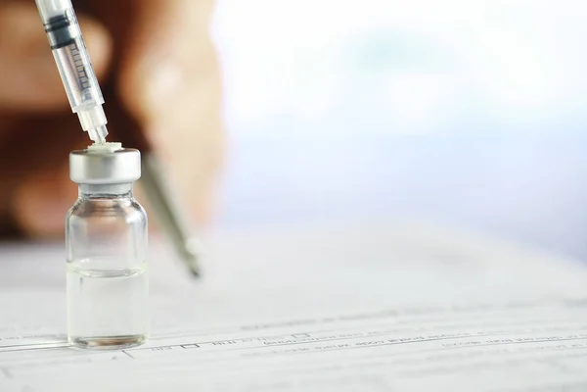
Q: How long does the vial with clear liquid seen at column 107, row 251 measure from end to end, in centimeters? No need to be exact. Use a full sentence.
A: The longest side of the vial with clear liquid seen at column 107, row 251 is approximately 4 cm.
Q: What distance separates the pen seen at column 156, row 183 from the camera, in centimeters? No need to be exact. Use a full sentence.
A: The camera depth at the pen seen at column 156, row 183 is 31 cm.
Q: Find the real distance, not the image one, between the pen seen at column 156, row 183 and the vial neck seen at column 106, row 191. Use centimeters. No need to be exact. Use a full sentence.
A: The vector from the pen seen at column 156, row 183 to the vial neck seen at column 106, row 191 has a length of 6 cm.
